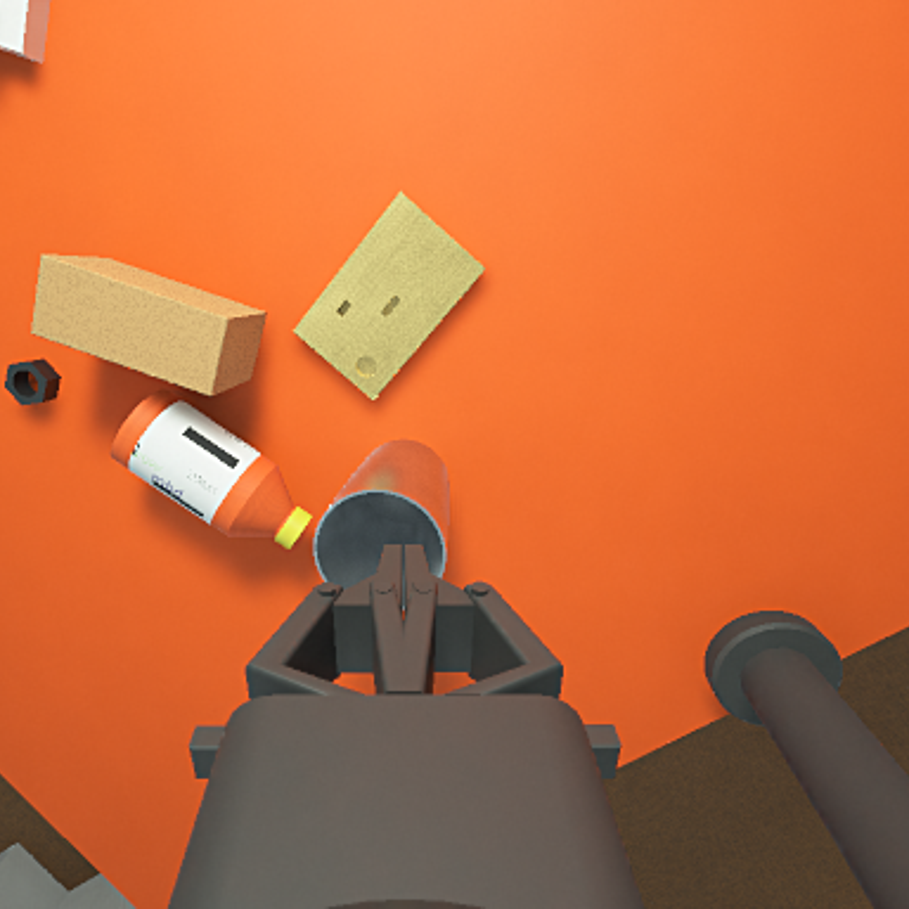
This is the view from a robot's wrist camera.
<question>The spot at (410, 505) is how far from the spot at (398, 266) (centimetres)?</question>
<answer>17.5</answer>
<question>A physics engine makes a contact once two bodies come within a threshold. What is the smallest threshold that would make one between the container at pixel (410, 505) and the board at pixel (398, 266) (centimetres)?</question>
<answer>3.4</answer>
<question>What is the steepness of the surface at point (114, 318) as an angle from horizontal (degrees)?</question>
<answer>0</answer>
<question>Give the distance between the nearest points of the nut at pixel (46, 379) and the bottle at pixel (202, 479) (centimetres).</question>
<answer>8.0</answer>
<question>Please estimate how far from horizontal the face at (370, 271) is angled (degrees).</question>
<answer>0</answer>
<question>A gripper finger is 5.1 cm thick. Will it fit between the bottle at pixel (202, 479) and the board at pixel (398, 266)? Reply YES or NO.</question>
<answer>YES</answer>
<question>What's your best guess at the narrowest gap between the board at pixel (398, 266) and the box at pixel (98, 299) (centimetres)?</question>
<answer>2.4</answer>
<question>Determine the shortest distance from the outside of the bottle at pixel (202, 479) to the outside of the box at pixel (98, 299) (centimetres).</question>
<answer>2.1</answer>
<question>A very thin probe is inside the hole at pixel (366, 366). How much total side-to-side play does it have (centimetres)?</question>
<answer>1.5</answer>
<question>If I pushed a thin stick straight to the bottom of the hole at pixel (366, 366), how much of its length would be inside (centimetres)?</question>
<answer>0.7</answer>
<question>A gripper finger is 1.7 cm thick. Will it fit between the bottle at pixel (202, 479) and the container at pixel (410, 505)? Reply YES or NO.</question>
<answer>YES</answer>
